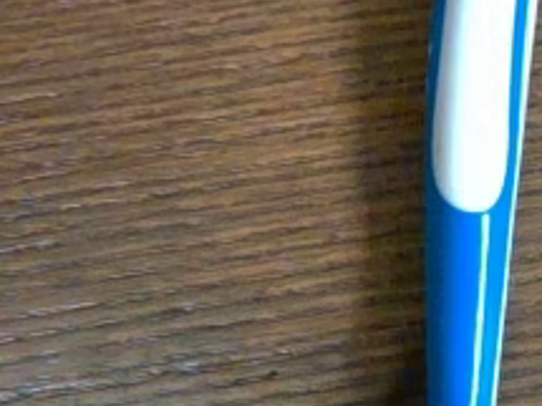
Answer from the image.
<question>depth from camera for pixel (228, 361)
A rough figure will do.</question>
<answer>About 97 mm.</answer>
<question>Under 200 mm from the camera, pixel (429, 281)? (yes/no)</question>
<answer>Yes.</answer>
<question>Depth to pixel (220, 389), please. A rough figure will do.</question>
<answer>About 97 mm.</answer>
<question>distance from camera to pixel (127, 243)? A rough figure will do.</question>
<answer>About 97 mm.</answer>
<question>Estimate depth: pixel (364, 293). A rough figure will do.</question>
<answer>About 93 mm.</answer>
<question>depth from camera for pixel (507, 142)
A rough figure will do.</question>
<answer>About 81 mm.</answer>
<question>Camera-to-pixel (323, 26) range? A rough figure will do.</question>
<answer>About 91 mm.</answer>
